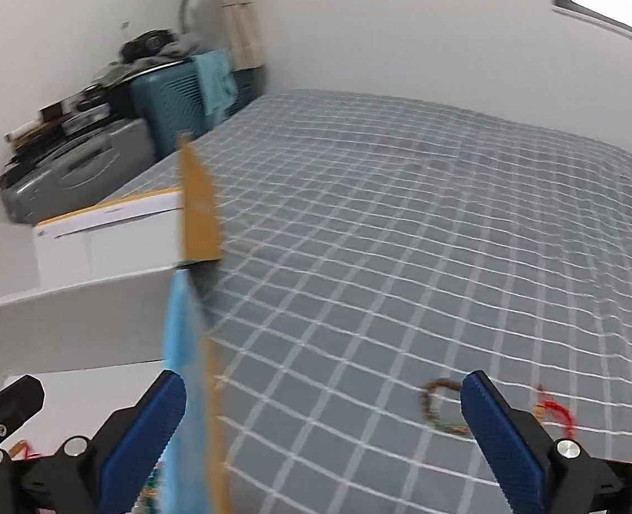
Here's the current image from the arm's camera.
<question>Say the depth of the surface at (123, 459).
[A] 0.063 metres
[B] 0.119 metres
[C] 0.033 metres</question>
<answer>A</answer>
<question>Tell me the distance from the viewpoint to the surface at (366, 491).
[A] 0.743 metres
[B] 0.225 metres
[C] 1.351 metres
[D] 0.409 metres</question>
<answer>B</answer>
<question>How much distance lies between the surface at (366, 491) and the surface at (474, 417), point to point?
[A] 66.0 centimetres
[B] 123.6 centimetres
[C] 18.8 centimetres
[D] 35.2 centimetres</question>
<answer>C</answer>
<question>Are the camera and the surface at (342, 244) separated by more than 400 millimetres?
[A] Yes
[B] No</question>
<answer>A</answer>
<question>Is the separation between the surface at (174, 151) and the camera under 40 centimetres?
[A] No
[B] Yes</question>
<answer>A</answer>
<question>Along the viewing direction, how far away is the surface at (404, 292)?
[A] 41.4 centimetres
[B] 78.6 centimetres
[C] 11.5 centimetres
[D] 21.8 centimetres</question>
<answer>A</answer>
